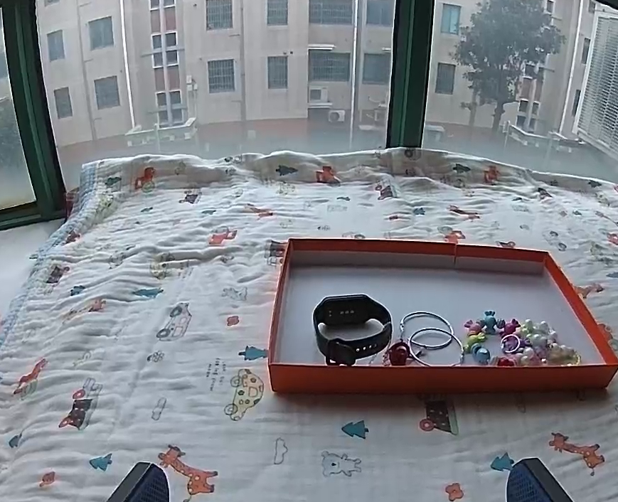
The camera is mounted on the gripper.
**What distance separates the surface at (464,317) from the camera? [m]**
~0.400m.

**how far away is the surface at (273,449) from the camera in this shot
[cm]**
~27.8cm.

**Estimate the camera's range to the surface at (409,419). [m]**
~0.298m.

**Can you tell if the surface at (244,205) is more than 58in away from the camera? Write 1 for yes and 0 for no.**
0

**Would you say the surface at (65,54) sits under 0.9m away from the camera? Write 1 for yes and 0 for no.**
1

